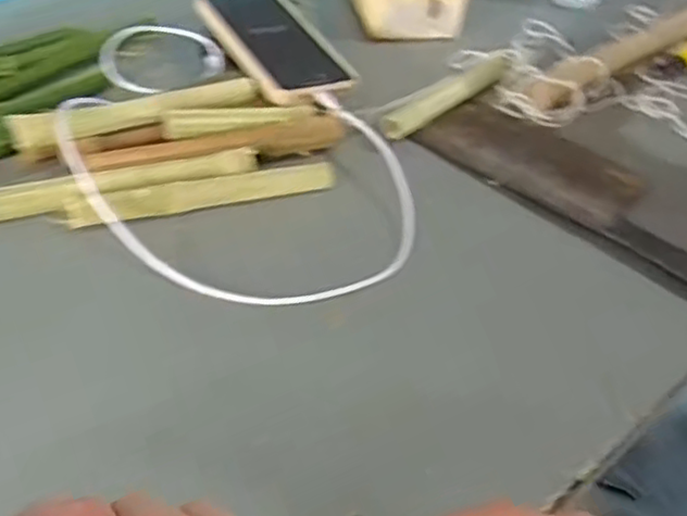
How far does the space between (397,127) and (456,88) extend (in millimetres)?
78

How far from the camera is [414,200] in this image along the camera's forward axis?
508 millimetres

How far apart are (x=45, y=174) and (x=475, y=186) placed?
0.32 m

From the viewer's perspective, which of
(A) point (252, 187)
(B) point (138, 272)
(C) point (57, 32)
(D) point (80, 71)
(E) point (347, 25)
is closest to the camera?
(B) point (138, 272)

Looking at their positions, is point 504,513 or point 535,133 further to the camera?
point 535,133

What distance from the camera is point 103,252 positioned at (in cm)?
45.3

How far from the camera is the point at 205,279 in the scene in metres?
0.44

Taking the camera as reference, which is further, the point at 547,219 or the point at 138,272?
the point at 547,219

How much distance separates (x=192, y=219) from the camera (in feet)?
1.56

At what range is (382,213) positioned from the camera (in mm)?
500

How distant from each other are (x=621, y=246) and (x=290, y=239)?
0.23m

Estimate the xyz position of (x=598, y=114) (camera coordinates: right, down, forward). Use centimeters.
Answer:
(22.7, -12.8, 62.9)

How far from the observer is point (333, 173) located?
0.52 metres

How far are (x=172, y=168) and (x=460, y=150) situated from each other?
0.755 feet

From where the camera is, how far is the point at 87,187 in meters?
0.45

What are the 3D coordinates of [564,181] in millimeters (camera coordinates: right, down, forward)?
(168, -58, 538)

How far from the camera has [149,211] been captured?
47.1 cm

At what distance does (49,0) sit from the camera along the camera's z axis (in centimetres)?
66.6

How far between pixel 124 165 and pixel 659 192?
40.2 cm

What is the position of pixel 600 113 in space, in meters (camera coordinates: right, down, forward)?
(0.230, -0.129, 0.632)

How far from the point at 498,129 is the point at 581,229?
0.430 feet

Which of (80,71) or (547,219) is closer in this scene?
(547,219)

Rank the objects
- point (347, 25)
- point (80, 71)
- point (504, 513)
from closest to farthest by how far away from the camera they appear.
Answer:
point (504, 513)
point (80, 71)
point (347, 25)
